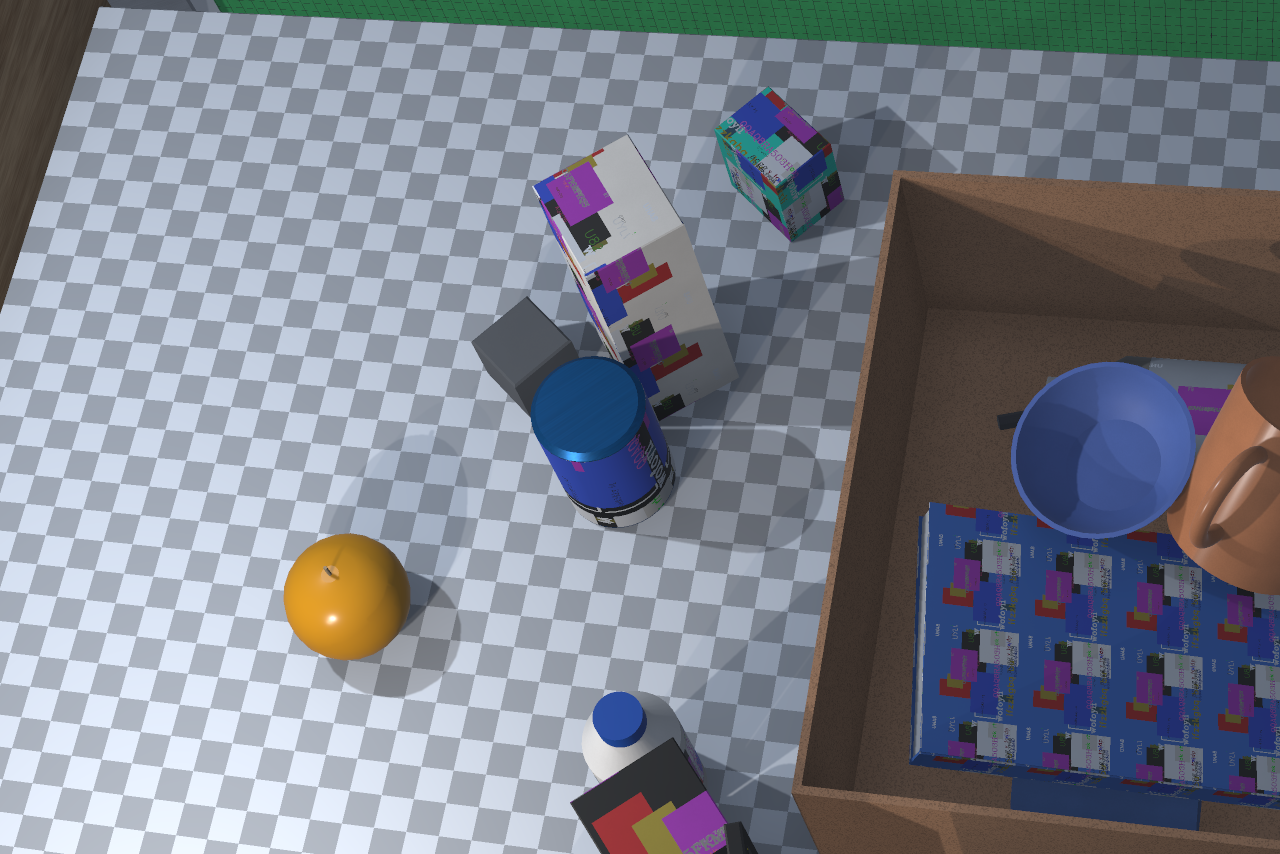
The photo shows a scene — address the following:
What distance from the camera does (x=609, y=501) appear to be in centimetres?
169.6

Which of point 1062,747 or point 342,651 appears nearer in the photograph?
point 1062,747

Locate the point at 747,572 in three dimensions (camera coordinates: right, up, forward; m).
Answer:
(0.069, -0.094, 1.705)

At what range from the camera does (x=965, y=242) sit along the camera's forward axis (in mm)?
1671

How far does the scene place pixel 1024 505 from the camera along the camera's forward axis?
1684 mm

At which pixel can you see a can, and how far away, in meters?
[603, 441], 1.642 meters

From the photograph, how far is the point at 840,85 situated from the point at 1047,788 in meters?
0.56

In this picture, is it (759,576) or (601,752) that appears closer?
(601,752)

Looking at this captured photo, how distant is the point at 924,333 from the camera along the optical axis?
68.99 inches

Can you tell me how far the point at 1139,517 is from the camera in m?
1.52

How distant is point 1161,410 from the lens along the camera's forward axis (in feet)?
5.04

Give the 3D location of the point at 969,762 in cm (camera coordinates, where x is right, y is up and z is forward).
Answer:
(18.5, -18.8, 148.1)

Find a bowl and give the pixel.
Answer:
(1103,450)

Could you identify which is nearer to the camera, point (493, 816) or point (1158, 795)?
point (1158, 795)

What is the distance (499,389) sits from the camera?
5.909 feet

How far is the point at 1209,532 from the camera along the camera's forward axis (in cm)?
147.0

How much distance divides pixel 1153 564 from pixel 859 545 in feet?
0.56

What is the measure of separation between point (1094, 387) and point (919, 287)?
197 mm

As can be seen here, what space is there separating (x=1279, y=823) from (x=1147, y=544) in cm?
18.6
